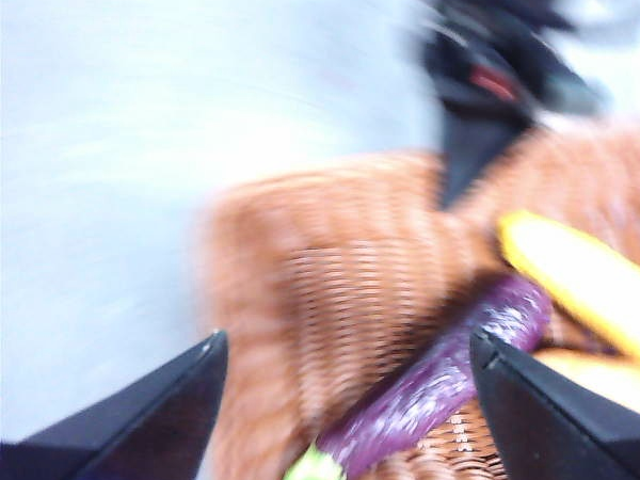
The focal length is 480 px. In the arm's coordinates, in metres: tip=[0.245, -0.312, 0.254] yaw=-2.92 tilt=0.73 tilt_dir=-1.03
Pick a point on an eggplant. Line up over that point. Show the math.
Eggplant: pixel (437, 386)
Spot straight below the gripper: (417, 376)
Error right in the picture ≈ 0.010 m
Error up in the picture ≈ -0.005 m
Picture right, in the arm's axes = (cos(yaw), sin(yaw)) = (cos(-2.92), sin(-2.92)) = (-0.976, -0.220)
Picture up, in the arm's axes = (-sin(yaw), cos(yaw)) = (0.220, -0.976)
Move = error right × picture right + error up × picture up = 0.010 × (-0.976, -0.220) + (-0.005) × (0.220, -0.976) = (-0.011, 0.003) m
Target = tip + move = (0.245, -0.312) + (-0.011, 0.003) = (0.234, -0.309) m
Distance to move = √((-0.011)² + 0.003²) = 0.011 m
Lined up before the move (within 0.02 m)? 0.011 < 0.02, so yes
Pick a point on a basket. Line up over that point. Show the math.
Basket: pixel (321, 268)
Spot straight below the gripper: (417, 376)
Error right in the picture ≈ -0.054 m
Error up in the picture ≈ 0.062 m
Picture right, in the arm's axes = (cos(yaw), sin(yaw)) = (cos(-2.92), sin(-2.92)) = (-0.976, -0.220)
Picture up, in the arm's axes = (-sin(yaw), cos(yaw)) = (0.220, -0.976)
Move = error right × picture right + error up × picture up = -0.054 × (-0.976, -0.220) + 0.062 × (0.220, -0.976) = (0.066, -0.049) m
Target = tip + move = (0.245, -0.312) + (0.066, -0.049) = (0.311, -0.361) m
Distance to move = √(0.066² + (-0.049)²) = 0.082 m
Lined up before the move (within 0.02 m)? 0.082 ≥ 0.02, so no
